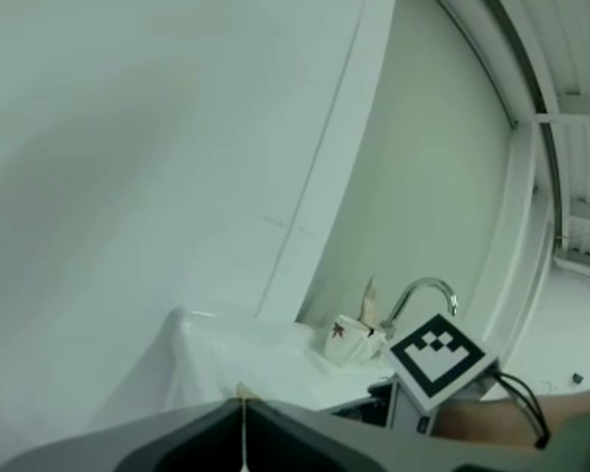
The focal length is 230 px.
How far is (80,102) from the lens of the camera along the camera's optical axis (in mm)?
256

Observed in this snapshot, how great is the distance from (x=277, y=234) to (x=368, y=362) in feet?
1.297

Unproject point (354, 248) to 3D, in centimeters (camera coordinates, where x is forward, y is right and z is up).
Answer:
(76.2, 18.9, -3.7)

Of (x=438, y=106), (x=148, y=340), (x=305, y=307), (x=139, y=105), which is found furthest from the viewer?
(x=438, y=106)

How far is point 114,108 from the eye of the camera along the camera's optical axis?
28.5 centimetres

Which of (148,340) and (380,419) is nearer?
(380,419)

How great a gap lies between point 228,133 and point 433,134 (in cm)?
90.1

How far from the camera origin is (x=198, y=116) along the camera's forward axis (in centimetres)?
35.4

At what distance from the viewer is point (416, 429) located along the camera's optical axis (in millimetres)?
115

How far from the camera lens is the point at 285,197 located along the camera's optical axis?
448 mm

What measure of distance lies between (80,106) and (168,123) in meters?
0.145

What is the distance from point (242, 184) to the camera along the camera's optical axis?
0.404 m

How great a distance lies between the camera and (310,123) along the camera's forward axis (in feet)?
1.500

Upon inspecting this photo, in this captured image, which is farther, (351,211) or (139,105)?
(351,211)

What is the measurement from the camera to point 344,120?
0.495 meters

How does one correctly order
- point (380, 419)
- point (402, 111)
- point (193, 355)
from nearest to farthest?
1. point (380, 419)
2. point (193, 355)
3. point (402, 111)

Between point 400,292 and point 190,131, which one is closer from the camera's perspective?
point 190,131

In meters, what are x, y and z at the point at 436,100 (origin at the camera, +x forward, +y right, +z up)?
(0.924, 0.606, 0.583)

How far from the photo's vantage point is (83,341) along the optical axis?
278mm

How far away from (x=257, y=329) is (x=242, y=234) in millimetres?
183

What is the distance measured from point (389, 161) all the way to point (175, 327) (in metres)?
0.807

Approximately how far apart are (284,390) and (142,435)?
1.109 ft

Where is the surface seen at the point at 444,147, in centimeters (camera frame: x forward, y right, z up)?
(97.4, 64.8, 39.7)
